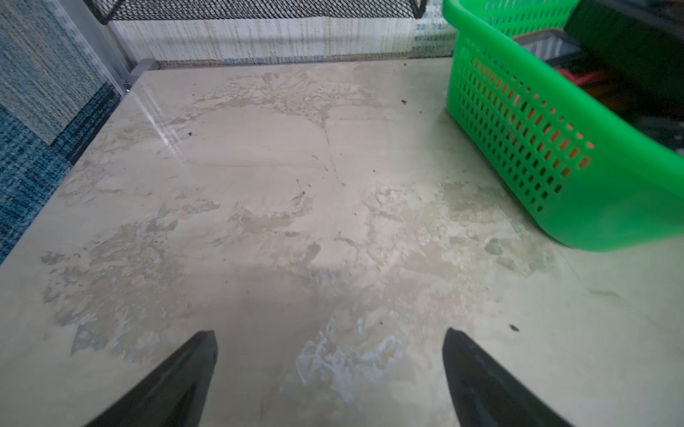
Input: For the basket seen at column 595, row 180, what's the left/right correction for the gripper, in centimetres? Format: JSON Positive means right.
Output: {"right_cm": 14.6}
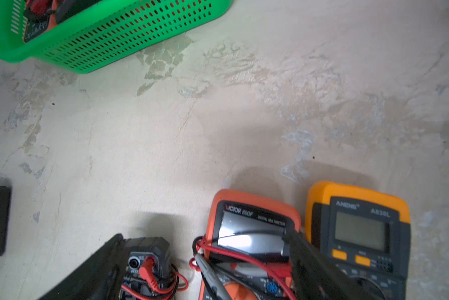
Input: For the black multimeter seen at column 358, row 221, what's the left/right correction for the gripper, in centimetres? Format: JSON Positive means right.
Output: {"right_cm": 12.5}
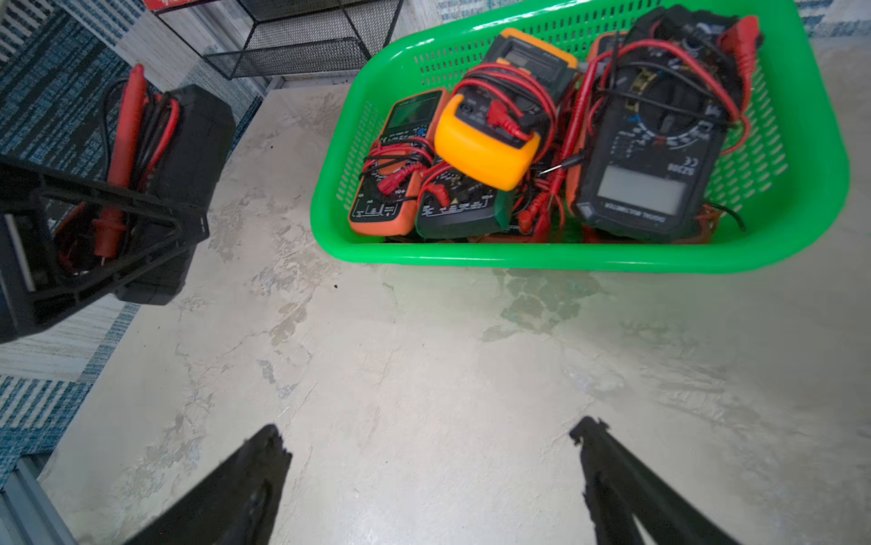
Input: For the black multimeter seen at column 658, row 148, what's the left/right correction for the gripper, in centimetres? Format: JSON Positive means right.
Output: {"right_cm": 13.4}
